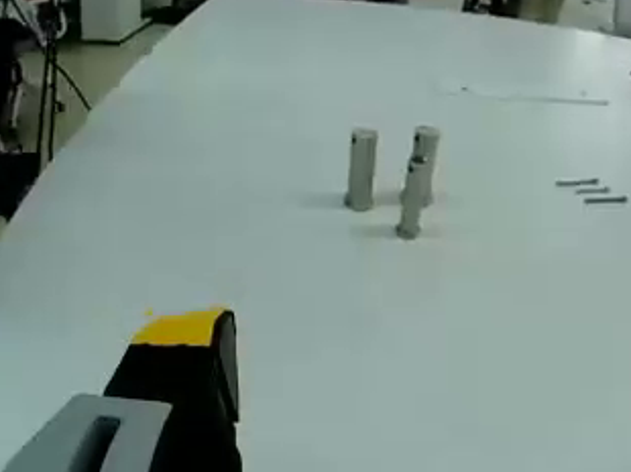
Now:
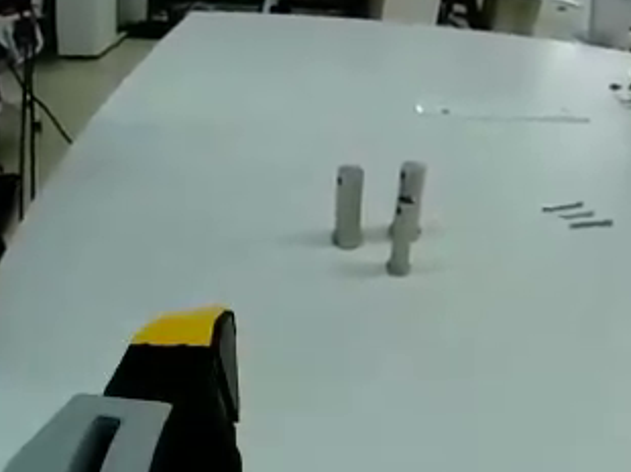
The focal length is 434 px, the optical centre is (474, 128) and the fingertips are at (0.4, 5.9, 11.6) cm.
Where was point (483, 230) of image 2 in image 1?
[496, 201]
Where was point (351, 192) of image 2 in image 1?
[364, 155]
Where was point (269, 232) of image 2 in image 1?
[280, 196]
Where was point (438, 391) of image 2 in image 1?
[441, 352]
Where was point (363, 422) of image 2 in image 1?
[363, 379]
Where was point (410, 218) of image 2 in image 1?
[421, 181]
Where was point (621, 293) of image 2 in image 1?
out of view
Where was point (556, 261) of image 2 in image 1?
[569, 235]
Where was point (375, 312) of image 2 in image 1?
[384, 274]
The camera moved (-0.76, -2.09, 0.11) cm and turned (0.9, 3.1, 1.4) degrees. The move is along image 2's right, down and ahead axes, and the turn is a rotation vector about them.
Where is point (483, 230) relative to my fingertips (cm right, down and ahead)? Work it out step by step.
In image 1: (496, 201)
Lens distortion: too large to triangulate
Estimated depth: about 37.9 cm
Right of the camera: about 0.8 cm
Down from the camera: about 9.1 cm
Offset = (right, down, depth) - fingertips = (0.8, 9.1, 37.9) - (0.4, 5.9, 11.6) = (0.4, 3.2, 26.3) cm
Would the fingertips close on that exact spot? no
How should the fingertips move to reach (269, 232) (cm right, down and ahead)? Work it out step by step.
In image 1: (280, 196)
Lens distortion: too large to triangulate
Estimated depth: about 31.1 cm
Right of the camera: about -16.4 cm
Down from the camera: about 8.3 cm
Offset = (right, down, depth) - fingertips = (-16.4, 8.3, 31.1) - (0.4, 5.9, 11.6) = (-16.8, 2.4, 19.5) cm
Would the fingertips close on that exact spot? no
